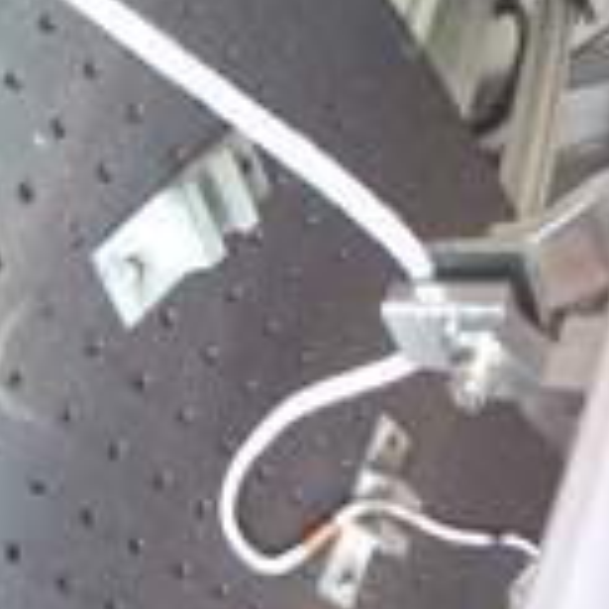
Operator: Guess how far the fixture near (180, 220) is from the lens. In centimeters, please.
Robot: 21.5 cm
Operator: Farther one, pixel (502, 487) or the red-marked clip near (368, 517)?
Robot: Pixel (502, 487)
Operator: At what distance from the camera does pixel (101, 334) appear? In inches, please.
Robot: 8.3 in
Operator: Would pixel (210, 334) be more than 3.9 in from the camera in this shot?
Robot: Yes
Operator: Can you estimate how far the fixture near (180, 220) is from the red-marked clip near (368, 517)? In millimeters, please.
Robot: 172 mm
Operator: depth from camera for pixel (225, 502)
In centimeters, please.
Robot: 24.2 cm
